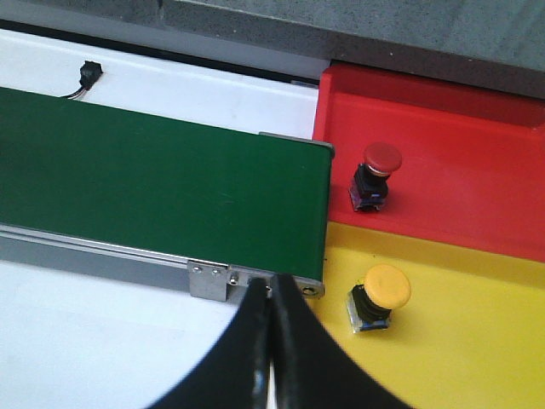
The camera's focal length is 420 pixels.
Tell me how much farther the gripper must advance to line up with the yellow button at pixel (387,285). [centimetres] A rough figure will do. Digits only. 19
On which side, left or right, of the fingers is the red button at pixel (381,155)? right
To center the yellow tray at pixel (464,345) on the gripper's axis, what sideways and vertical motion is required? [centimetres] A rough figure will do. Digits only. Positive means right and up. [17, -19]
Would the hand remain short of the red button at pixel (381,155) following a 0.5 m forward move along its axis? No
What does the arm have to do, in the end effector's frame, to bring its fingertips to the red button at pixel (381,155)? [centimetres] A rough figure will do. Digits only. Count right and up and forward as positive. [10, -4, 30]
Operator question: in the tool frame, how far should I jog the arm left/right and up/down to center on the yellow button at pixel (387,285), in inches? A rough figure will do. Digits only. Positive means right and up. [4, -5]
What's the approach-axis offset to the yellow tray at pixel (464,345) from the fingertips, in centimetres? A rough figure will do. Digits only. 22
